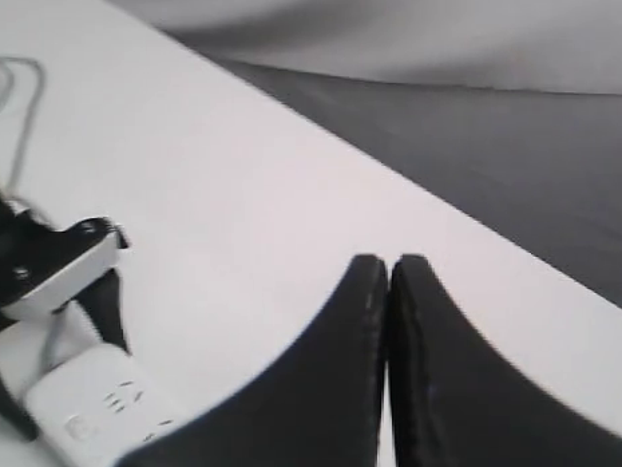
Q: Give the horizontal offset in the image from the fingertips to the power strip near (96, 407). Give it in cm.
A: 18.9 to the left
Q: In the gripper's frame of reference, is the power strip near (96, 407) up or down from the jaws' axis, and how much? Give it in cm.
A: 24.5 down
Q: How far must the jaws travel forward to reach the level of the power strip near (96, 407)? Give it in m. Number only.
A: 0.261
